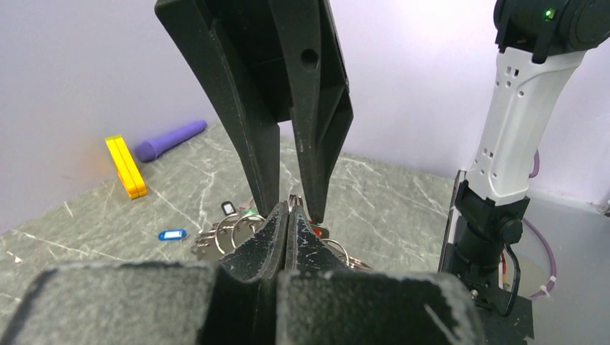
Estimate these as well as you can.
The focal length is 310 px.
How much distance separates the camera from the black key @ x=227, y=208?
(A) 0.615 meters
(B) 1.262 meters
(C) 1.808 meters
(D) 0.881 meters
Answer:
A
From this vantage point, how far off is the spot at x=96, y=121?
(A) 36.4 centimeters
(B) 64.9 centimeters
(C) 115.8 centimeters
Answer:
B
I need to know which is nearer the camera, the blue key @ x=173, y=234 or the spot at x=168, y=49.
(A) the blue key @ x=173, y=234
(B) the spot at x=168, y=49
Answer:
A
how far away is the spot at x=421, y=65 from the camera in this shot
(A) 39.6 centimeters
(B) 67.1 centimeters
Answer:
B
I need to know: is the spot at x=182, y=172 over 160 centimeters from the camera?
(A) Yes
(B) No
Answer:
B
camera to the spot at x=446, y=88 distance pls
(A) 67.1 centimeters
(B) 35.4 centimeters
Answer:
A
